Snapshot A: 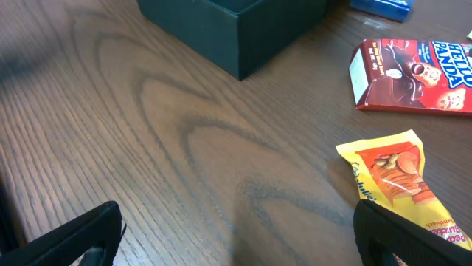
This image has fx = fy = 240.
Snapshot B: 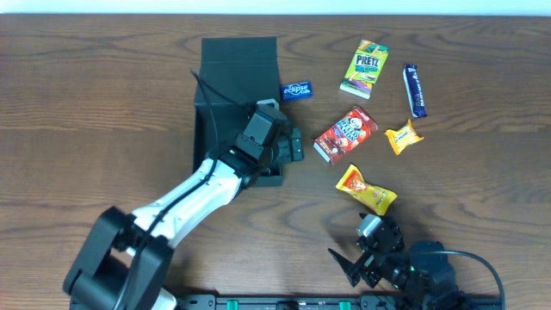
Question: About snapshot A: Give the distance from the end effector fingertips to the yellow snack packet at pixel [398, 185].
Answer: about 0.142 m

